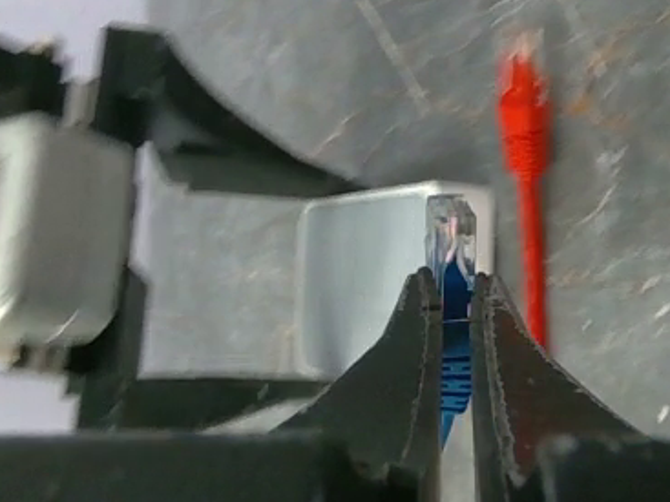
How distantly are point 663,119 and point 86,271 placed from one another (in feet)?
0.452

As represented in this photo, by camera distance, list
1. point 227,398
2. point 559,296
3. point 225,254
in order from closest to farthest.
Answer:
1. point 559,296
2. point 227,398
3. point 225,254

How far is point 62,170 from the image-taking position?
0.540 ft

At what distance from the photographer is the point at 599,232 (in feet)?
0.692

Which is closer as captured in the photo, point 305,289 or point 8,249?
point 8,249

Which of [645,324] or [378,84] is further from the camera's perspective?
[378,84]

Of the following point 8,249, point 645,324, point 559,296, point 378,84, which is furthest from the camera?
point 378,84

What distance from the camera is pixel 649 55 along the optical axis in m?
0.189

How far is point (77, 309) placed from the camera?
0.169 metres

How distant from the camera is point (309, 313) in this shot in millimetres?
328

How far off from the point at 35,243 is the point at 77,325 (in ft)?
0.067

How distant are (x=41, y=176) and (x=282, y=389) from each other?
13.4cm

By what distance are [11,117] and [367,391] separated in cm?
10.7

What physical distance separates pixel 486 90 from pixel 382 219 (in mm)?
57

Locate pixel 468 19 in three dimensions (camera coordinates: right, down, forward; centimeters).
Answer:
(4.5, -7.8, 25.7)

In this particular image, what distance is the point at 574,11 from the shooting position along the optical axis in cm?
21.2

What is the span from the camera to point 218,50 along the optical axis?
1.573 ft

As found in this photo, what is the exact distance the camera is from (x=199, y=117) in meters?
0.256

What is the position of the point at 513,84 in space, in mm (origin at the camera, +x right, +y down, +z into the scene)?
(54, -50, 231)

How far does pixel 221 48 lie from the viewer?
47.5 cm

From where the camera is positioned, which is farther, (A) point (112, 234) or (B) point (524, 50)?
(B) point (524, 50)

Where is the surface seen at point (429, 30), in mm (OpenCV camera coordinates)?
(35, -80, 279)

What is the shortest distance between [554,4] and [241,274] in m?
0.292
